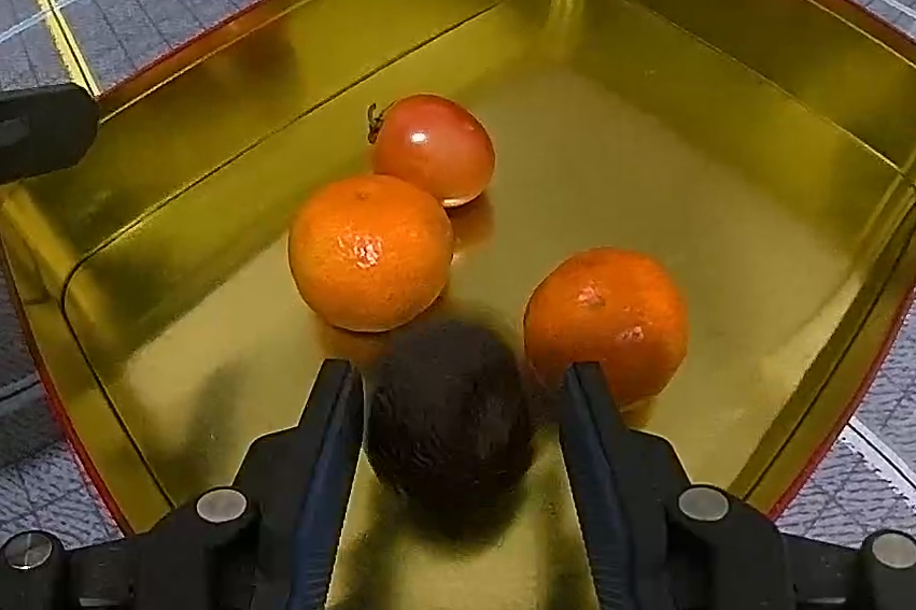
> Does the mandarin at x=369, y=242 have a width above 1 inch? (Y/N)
Y.
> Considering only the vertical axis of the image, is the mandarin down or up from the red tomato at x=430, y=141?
down
